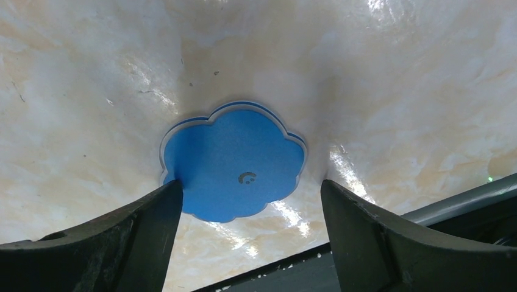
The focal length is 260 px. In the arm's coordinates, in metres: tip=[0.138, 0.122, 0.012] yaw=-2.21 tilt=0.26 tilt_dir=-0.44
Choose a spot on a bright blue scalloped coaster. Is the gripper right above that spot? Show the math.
Bright blue scalloped coaster: at (234, 155)
Spot straight below the gripper: (251, 181)
Offset right in the picture ≈ -0.009 m
Offset up in the picture ≈ 0.019 m
Picture right, in the arm's axes = (cos(yaw), sin(yaw)) = (cos(-2.21), sin(-2.21)) = (-0.597, -0.803)
Picture up, in the arm's axes = (-sin(yaw), cos(yaw)) = (0.803, -0.597)
Move = offset right * picture right + offset up * picture up = -0.009 * (-0.597, -0.803) + 0.019 * (0.803, -0.597) = (0.021, -0.004) m
New position = tip + move = (0.138, 0.122) + (0.021, -0.004) = (0.159, 0.118) m
Length of the move = sqrt(0.021^2 + (-0.004)^2) = 0.021 m
Lined up (within 0.02 m)? 0.021 >= 0.02, so no
